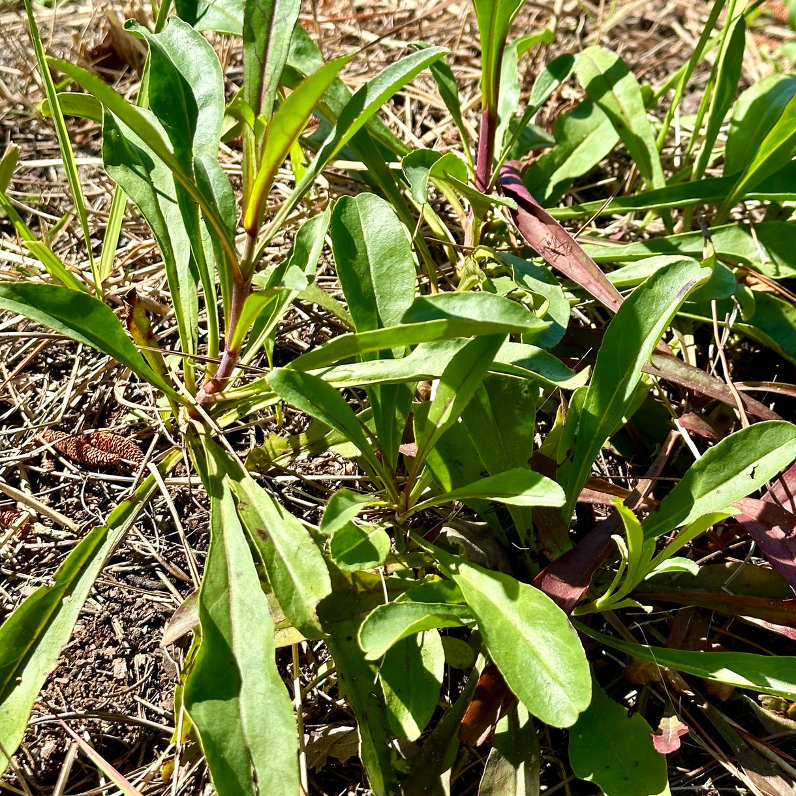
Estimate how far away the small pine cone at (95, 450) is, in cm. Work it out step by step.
Edges: (36, 439), (132, 441)
Physical size: about 3.2 cm
Size in the image = sqrt((132 - 36)^2 + (441 - 439)^2) = 96 px
Focal length: about 1130 px
Distance from the camera = focal length * physical size / size in the image = 1130 * 3.2 / 96 = 37.7 cm
